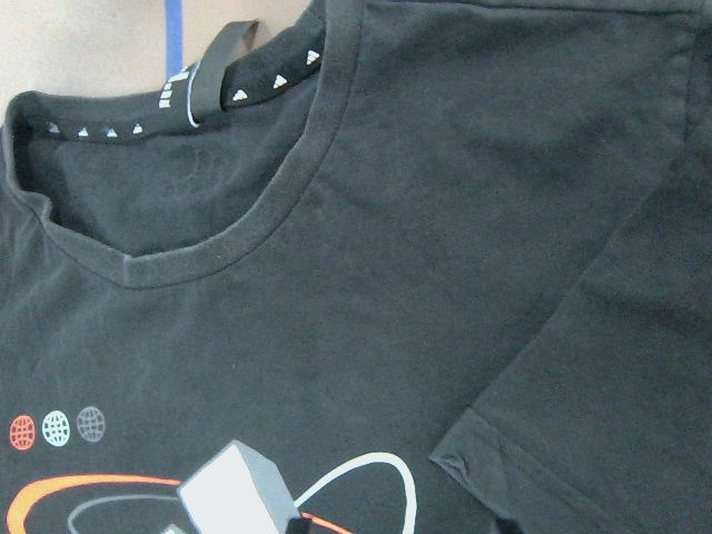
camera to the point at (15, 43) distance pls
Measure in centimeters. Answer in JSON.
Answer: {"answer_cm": 29.1}
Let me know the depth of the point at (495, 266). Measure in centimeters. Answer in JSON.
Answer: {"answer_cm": 19.8}
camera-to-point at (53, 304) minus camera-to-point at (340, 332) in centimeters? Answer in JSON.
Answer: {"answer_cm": 4.8}
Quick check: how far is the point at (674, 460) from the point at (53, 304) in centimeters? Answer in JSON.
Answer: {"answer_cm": 28.1}
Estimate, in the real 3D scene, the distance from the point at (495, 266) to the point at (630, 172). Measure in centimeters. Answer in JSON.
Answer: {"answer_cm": 5.8}
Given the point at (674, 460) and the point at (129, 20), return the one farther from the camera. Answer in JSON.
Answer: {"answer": "point at (129, 20)"}
